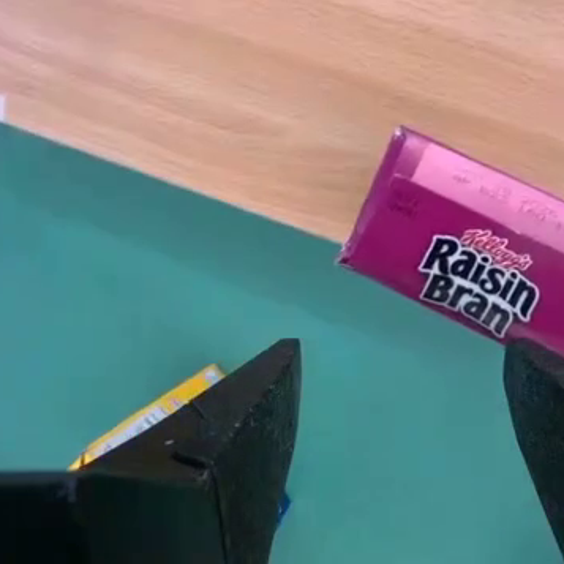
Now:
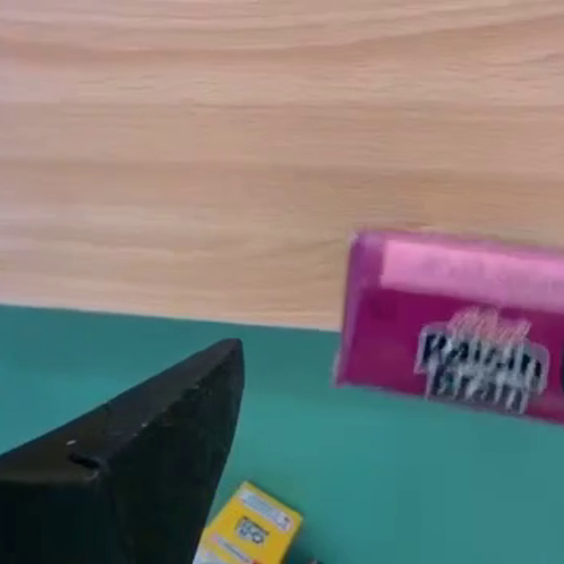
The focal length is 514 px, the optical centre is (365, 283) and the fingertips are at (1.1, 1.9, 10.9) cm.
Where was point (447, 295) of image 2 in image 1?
[471, 208]
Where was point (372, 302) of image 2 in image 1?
[398, 196]
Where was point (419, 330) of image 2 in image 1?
[433, 234]
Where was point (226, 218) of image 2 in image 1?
[261, 104]
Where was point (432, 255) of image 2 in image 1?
[466, 170]
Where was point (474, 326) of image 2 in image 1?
[484, 245]
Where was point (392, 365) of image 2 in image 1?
[398, 258]
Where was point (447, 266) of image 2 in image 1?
[477, 184]
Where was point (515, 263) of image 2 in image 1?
[539, 200]
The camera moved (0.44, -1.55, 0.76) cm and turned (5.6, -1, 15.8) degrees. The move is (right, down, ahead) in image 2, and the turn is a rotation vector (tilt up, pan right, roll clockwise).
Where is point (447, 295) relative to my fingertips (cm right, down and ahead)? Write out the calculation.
Match in image 1: (471, 208)
Lens distortion: small
With the camera's turn undone = (471, 208) rotated by (-5.6, 1, -15.8) degrees = (462, 231)
Shift in y = 231 − 295 = -64 px
Pixels from centre = 231 − 283 = -52 px
Depth = (focal length × move down − pixels from centre × move ahead) / shift = (514 × (-1.55) − (-52) × 0.76) / (-64) = (-796.7 − (-39.52)) / (-64) = -757.18 / (-64) = 11.8 cm
Right of the camera = (x − centre x) × depth / focal length = (447 − 365) × 11.8 / 514 = 1.9 cm
Down from the camera = (y − centre y) × depth / focal length = (295 − 283) × 11.8 / 514 = 0.3 cm
Offset = (right, down, depth) − fingertips = (1.9, 0.3, 11.8) − (1.1, 1.9, 10.9) = (0.8, -1.6, 0.9) cm
Would the fingertips close on that exact spot? maybe
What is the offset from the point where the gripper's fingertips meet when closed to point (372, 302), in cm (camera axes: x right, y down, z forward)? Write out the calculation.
Match in image 1: (398, 196)
Lens distortion: small
With the camera's turn undone = (398, 196) rotated by (-5.6, 1, -15.8) degrees = (389, 239)
Shift in y = 239 − 302 = -63 px
Pixels from centre = 239 − 283 = -44 px
Depth = (focal length × move down − pixels from centre × move ahead) / shift = (514 × (-1.55) − (-44) × 0.76) / (-63) = (-796.7 − (-33.44)) / (-63) = -763.26 / (-63) = 12.1 cm
Right of the camera = (x − centre x) × depth / focal length = (372 − 365) × 12.1 / 514 = 0.2 cm
Down from the camera = (y − centre y) × depth / focal length = (302 − 283) × 12.1 / 514 = 0.4 cm
Offset = (right, down, depth) − fingertips = (0.2, 0.4, 12.1) − (1.1, 1.9, 10.9) = (-0.9, -1.5, 1.2) cm
Would the fingertips close on that exact spot? no
